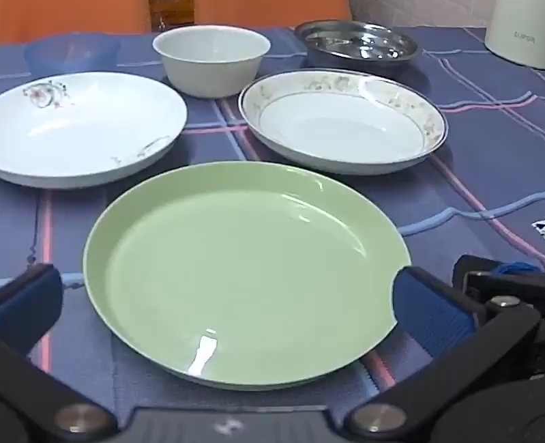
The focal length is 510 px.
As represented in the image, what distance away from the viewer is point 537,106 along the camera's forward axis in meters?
0.522

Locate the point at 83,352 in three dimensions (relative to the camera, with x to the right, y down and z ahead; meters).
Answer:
(-0.093, 0.069, 0.239)

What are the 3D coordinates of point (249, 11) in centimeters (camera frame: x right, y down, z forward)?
(-4.7, -46.5, 106.6)

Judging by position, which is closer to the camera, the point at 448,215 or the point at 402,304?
the point at 402,304

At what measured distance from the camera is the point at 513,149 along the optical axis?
44.0 centimetres

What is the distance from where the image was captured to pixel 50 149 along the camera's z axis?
1.259 feet

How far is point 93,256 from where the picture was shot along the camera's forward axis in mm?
272

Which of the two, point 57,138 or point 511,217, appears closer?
point 511,217

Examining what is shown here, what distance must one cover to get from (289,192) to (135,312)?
5.49 inches

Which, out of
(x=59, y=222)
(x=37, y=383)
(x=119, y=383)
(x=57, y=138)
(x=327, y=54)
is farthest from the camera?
(x=327, y=54)

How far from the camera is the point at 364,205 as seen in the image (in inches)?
12.83

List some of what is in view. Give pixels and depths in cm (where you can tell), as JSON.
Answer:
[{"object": "blue bowl", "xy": [72, 53], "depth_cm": 48.2}, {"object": "gold-rimmed plate", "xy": [344, 121], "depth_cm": 45.7}, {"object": "white flowered plate", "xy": [74, 127], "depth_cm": 41.3}, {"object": "steel dish", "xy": [359, 42], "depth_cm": 57.0}, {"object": "white bowl", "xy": [211, 61]}, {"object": "green plate", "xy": [248, 269], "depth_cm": 29.8}]

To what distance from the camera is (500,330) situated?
87 millimetres

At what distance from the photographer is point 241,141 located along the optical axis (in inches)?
16.50

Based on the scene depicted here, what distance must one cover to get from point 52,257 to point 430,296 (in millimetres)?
241

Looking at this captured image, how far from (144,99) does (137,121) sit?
2.4 cm

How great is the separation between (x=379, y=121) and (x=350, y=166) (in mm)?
125

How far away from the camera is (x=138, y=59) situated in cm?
55.6
